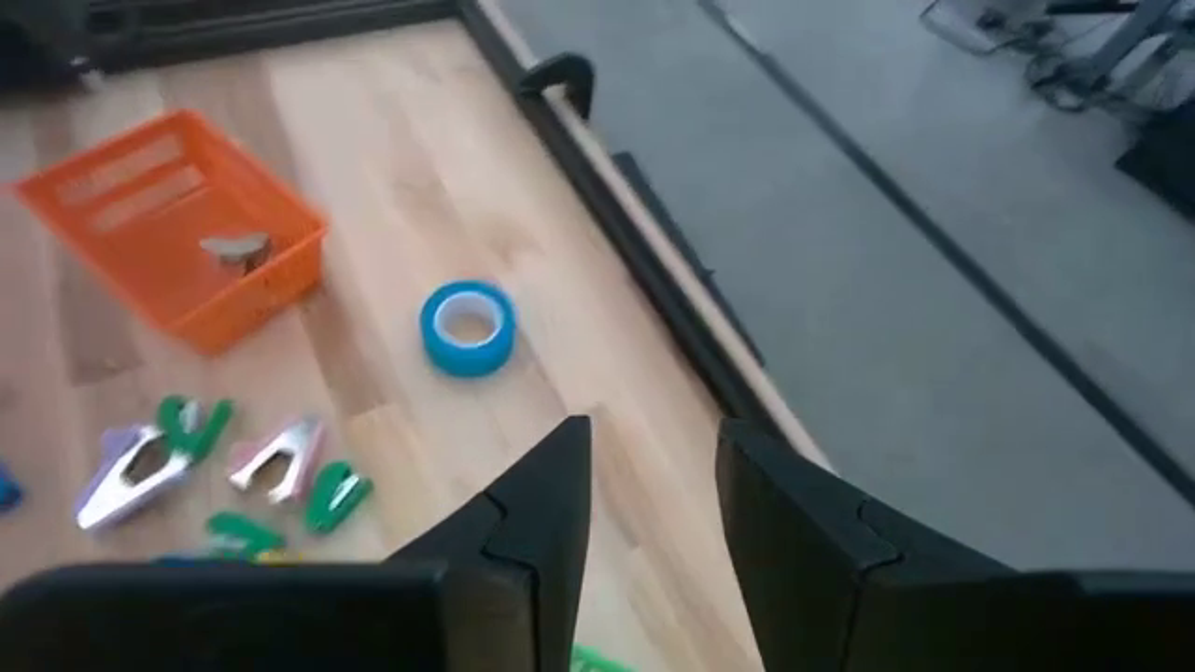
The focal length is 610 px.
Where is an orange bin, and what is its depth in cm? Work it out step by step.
Position in the image: (163, 189)
Endpoints: (105, 142), (275, 313)
Apparent span = sqrt((275 - 105)^2 + (313 - 142)^2) = 241 px
Real span: about 15.4 cm
Depth = focal length * real span / apparent span = 610 * 15.4 / 241 = 39.0 cm
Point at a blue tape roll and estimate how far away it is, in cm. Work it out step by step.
Position in the image: (471, 297)
Endpoints: (468, 280), (468, 376)
Apparent span = 376 - 280 = 96 px
Real span: about 6.4 cm
Depth = focal length * real span / apparent span = 610 * 6.4 / 96 = 40.7 cm
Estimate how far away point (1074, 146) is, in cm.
216.2
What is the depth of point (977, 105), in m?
2.218
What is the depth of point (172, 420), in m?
0.341
